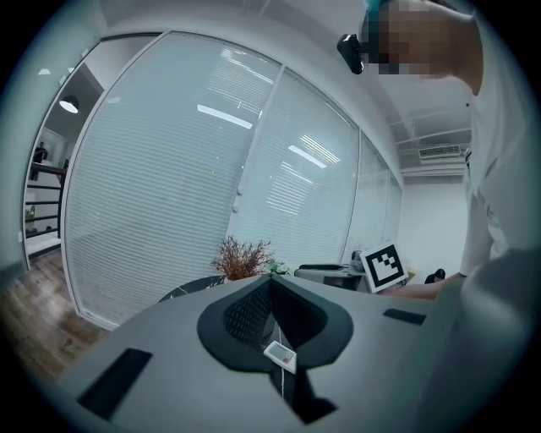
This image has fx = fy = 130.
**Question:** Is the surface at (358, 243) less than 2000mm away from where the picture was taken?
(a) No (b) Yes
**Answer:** b

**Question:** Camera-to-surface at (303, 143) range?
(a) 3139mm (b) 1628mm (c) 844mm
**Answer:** c

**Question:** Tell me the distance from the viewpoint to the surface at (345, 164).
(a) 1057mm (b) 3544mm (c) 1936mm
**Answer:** a

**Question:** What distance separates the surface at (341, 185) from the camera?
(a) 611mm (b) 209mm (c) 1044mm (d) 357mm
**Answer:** c

